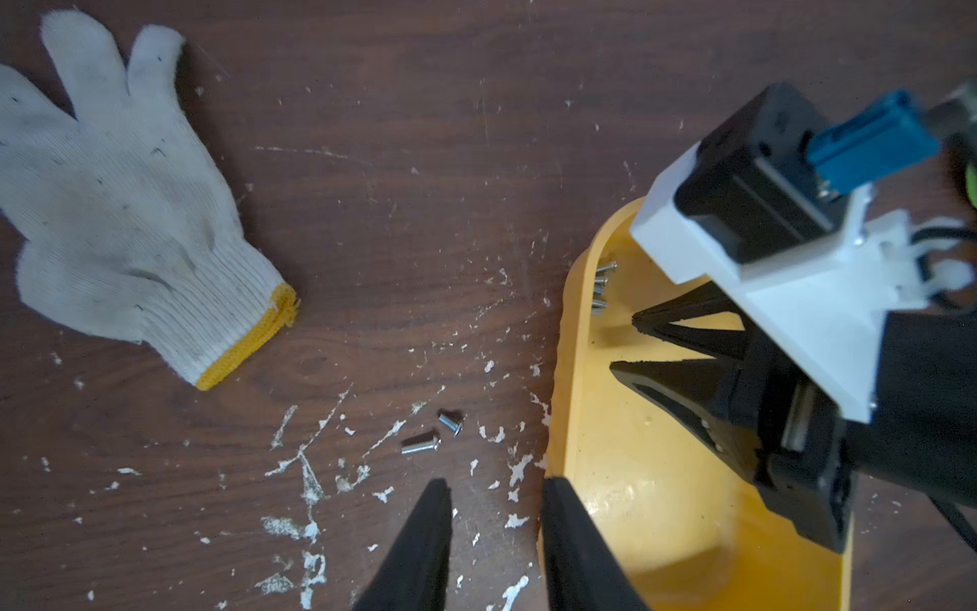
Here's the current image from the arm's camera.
- How far apart are the fingertips and the screw located at (429, 444)?
[a] 126 millimetres [b] 31 millimetres [c] 63 millimetres
- [a] 126 millimetres
- distance gripper fingertips→the yellow cuff located at (283, 308)?
[a] 78 millimetres [b] 165 millimetres [c] 353 millimetres
- [b] 165 millimetres
- Estimate the sideways and vertical offset of the white glove from the gripper's line of sight.
[a] 192 millimetres to the right, then 20 millimetres down [b] 192 millimetres to the left, then 20 millimetres up [c] 192 millimetres to the right, then 20 millimetres up [d] 192 millimetres to the left, then 20 millimetres down
- [b] 192 millimetres to the left, then 20 millimetres up
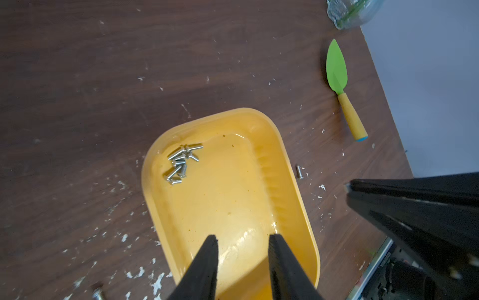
- How far apart are the fingertips and the screw located at (178, 167)?
[a] 155 millimetres [b] 84 millimetres
- [a] 155 millimetres
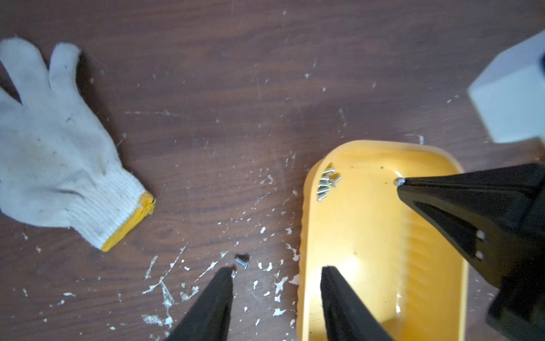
- How far apart are the fingertips and the yellow cuff?
[a] 102 millimetres [b] 169 millimetres [c] 281 millimetres
- [b] 169 millimetres
